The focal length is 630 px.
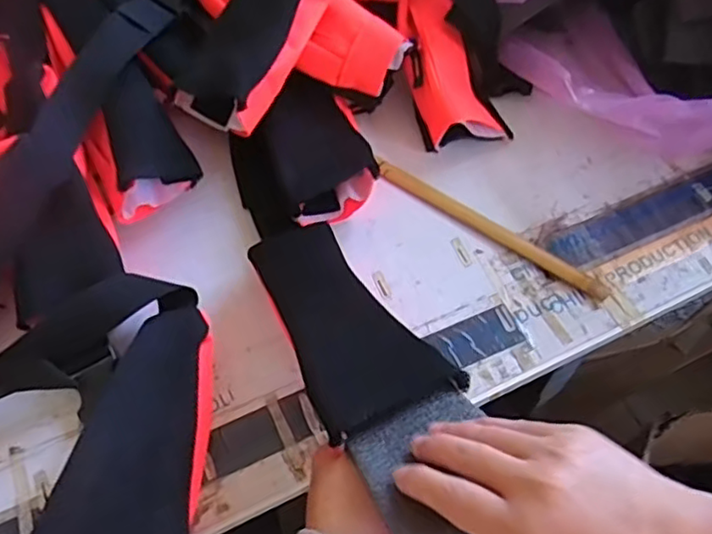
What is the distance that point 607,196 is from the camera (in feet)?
2.02

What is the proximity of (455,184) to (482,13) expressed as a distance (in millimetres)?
174

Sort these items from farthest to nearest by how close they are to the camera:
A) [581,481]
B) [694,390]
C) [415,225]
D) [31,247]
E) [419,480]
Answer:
[694,390] > [415,225] > [31,247] > [419,480] > [581,481]

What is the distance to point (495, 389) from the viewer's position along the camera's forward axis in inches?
20.56

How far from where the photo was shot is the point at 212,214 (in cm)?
60.2

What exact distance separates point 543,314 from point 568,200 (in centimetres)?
13.0

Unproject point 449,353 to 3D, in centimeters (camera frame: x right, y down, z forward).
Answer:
(8.0, 7.3, 53.6)

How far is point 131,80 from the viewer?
576mm

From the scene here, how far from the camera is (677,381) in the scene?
3.794 feet

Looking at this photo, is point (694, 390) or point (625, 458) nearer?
point (625, 458)

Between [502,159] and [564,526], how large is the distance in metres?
0.42

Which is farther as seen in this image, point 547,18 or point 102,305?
point 547,18

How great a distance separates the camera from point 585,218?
1.957ft

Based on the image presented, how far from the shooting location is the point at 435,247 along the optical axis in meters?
0.59

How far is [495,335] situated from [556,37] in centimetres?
37.3

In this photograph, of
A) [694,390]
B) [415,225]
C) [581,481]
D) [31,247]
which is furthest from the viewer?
[694,390]

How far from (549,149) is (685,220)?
14.6 cm

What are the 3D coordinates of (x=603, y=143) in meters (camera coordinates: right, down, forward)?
(0.247, -0.123, 0.629)

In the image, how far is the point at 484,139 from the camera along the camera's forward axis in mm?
631

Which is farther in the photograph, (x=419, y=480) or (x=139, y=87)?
(x=139, y=87)

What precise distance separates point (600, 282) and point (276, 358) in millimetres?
293

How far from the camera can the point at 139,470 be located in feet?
1.44

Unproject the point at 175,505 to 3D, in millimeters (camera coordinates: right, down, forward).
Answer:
(-125, 166, 443)
